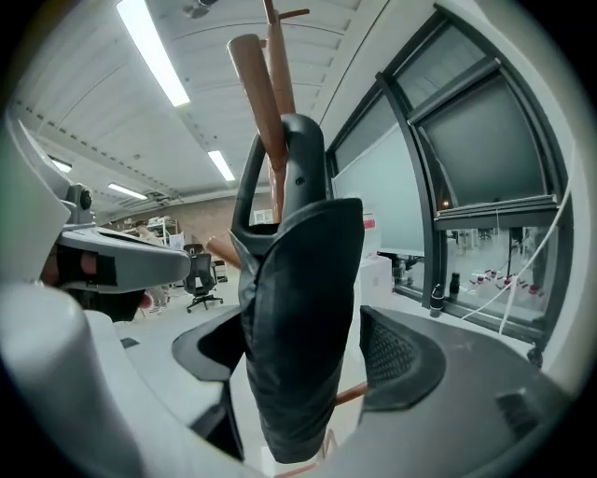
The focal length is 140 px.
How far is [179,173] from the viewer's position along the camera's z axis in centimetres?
256.9

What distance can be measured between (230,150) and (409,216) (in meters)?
3.088

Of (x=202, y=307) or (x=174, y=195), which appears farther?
(x=174, y=195)

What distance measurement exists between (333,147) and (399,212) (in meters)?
1.774

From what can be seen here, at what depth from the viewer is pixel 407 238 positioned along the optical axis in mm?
1159

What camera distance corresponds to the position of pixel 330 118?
1.611 meters

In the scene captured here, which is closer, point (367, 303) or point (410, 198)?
point (367, 303)

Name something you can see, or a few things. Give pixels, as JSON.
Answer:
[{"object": "umbrella", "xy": [298, 317]}]

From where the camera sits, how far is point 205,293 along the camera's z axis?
2062mm

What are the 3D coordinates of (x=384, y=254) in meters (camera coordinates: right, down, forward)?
(0.999, 0.209, 1.515)

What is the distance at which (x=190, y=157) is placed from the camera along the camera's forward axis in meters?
2.203

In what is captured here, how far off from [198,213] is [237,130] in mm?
2953

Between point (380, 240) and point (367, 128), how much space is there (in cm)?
152.1

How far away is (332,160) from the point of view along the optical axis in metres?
2.455

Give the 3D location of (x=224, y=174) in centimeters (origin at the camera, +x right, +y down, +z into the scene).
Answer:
(-156.4, -129.2, 255.9)

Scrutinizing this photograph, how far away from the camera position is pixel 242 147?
7.785 ft

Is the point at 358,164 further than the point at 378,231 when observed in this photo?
Yes

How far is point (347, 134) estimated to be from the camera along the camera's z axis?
1.866 meters
